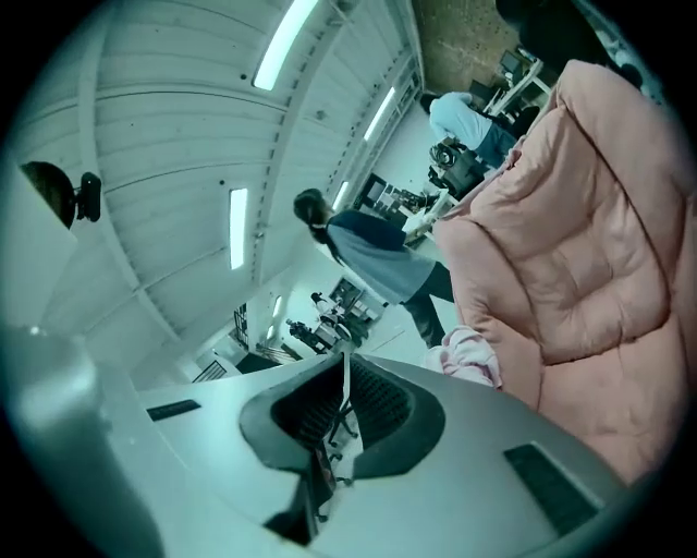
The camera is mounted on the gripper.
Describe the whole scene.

The camera looks at a tilted angle across a large room with a pale panelled ceiling and long bright lights. Several people are around the room, with desks and equipment in the background. A padded pink chair is on the right, and a grey gripper with dark parts fills the bottom.

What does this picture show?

A tilted fisheye view of a large indoor workspace with a few people, a padded pink chair and a gripper in the foreground.

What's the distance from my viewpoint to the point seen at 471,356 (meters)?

About 0.28 m

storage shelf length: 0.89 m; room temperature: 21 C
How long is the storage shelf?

0.89 m

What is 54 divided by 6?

9

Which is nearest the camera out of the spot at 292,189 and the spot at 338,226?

The spot at 338,226

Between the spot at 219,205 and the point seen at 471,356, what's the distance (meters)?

About 2.61 m

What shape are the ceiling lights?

They are long, narrow rectangles.

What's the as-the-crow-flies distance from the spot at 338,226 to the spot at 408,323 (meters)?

About 2.05 m

